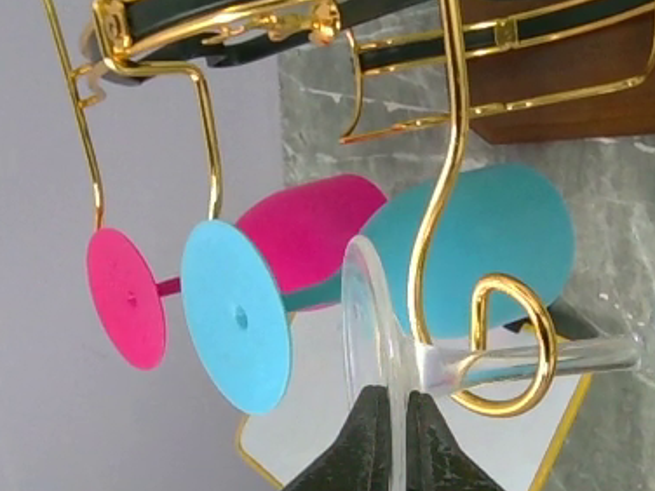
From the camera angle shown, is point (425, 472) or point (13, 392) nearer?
point (425, 472)

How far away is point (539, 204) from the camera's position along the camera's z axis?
324 mm

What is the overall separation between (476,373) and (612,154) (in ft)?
0.989

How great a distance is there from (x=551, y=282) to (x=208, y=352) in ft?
0.568

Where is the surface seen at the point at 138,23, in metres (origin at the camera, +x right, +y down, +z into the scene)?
(-0.059, -0.069, 0.231)

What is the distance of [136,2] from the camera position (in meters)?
0.229

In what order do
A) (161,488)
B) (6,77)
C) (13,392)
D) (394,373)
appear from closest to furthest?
(394,373) → (6,77) → (13,392) → (161,488)

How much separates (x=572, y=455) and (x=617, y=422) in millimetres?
55

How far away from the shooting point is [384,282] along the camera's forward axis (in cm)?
16.8

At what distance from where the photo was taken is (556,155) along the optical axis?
44.6cm

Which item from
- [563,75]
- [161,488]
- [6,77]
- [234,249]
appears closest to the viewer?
[234,249]

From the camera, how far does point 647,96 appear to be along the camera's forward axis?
0.372m

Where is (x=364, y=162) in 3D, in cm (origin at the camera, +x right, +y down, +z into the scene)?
(3.5, -7.2, 61.2)

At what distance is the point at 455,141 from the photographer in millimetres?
167

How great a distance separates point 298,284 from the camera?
0.401m

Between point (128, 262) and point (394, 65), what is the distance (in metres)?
0.207

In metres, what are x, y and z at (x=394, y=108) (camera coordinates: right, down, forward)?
(0.056, -0.110, 0.566)

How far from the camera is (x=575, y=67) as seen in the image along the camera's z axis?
1.328 feet

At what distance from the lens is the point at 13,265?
1.939ft

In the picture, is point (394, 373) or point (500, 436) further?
point (500, 436)

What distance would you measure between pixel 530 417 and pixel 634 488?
3.88 inches

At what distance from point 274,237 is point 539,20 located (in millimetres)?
201

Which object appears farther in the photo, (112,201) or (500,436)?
(112,201)
